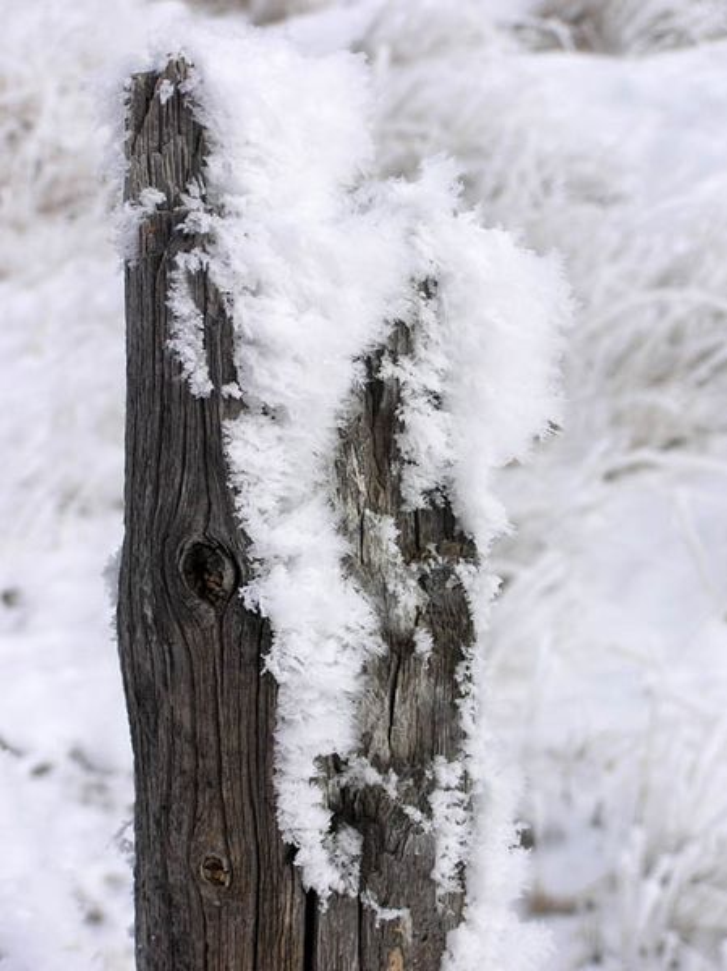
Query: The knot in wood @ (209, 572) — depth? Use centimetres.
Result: I'd say 66.1cm.
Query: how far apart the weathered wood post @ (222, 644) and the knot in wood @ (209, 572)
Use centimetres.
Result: My estimate is 3.1cm.
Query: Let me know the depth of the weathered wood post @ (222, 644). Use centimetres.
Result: Maybe 66.7cm.
